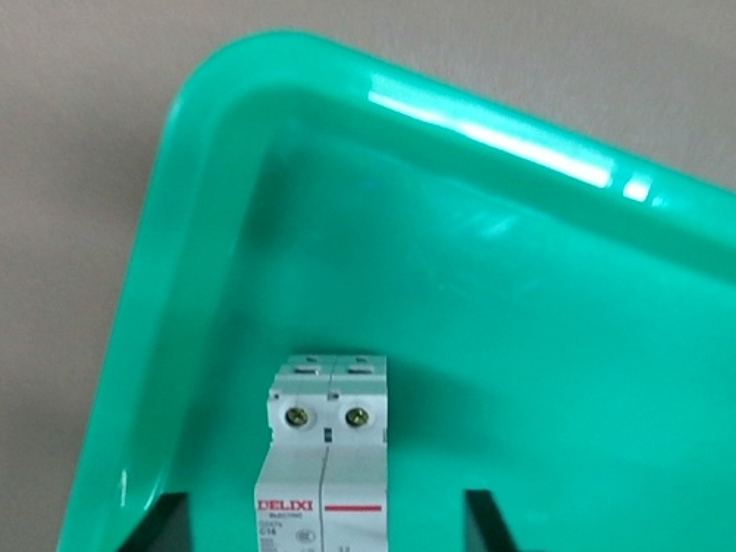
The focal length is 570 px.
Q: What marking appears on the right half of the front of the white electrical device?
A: A horizontal red stripe appears on the right half of its front.
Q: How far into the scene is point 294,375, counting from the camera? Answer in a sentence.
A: I'd say 17.9cm.
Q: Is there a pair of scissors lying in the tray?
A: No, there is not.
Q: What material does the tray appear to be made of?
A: The tray appears to be made of glossy plastic.
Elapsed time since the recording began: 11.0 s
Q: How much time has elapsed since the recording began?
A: The elapsed time since the recording began is 11.0 s.
